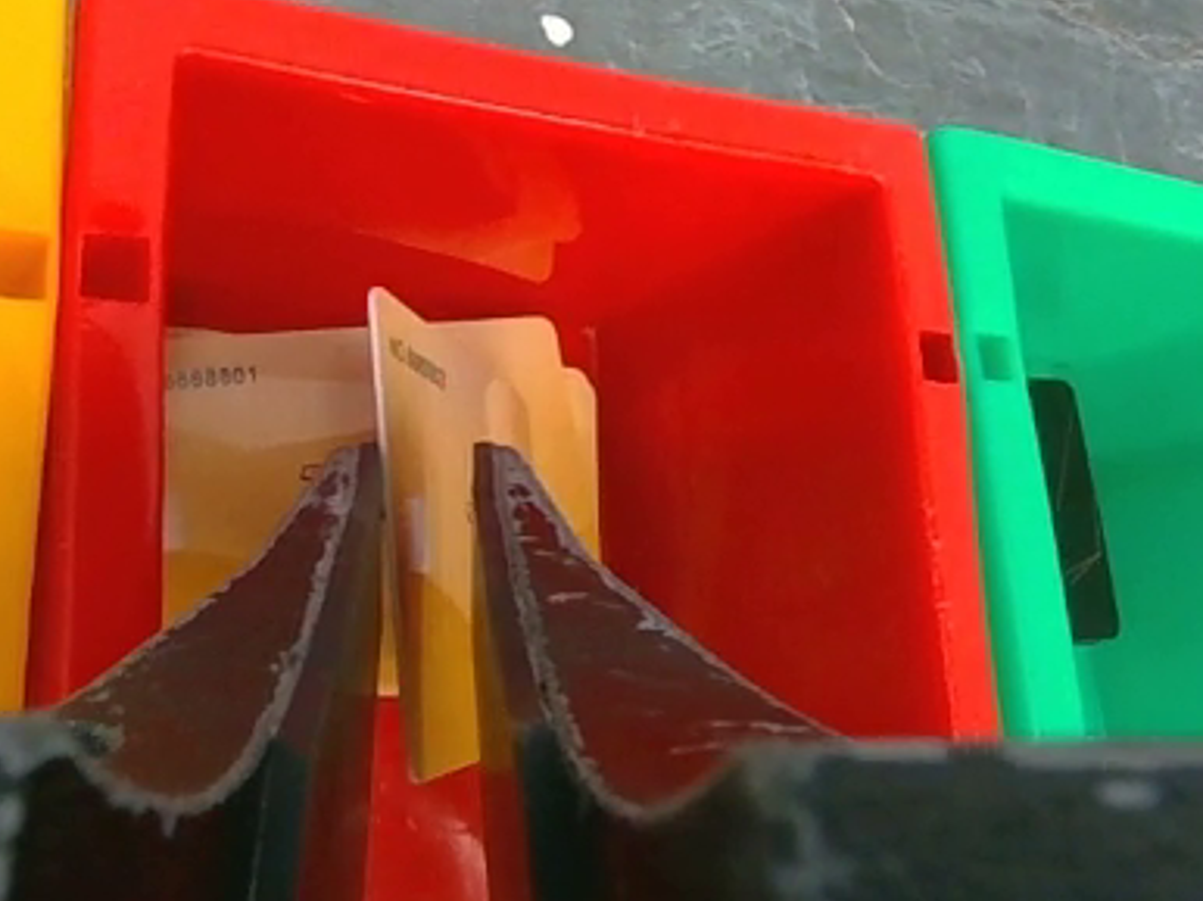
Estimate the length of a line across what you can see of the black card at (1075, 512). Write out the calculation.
Physical size: about 5.3 cm
Opposite edges: (1053, 381), (1097, 639)
Size in the image = sqrt((1097 - 1053)^2 + (639 - 381)^2) = 262 px
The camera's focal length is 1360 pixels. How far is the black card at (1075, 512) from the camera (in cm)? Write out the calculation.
Depth = focal length * physical size / size in the image = 1360 * 5.3 / 262 = 27.5 cm
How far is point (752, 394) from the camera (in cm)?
20.7
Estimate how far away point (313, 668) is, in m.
0.087
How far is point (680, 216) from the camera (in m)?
0.197
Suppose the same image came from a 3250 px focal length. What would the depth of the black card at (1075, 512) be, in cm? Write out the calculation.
Depth = focal length * physical size / size in the image = 3250 * 5.3 / 262 = 65.7 cm
